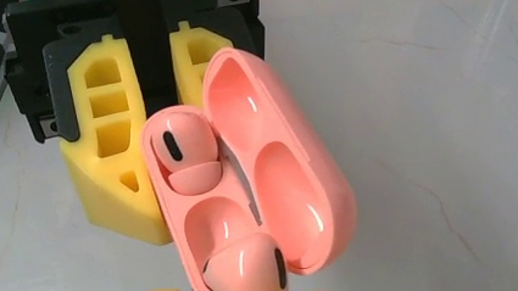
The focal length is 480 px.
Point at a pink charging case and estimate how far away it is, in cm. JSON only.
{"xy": [282, 196], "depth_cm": 10.4}
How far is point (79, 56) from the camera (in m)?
0.15
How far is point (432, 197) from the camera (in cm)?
39.6
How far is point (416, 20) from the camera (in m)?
0.57
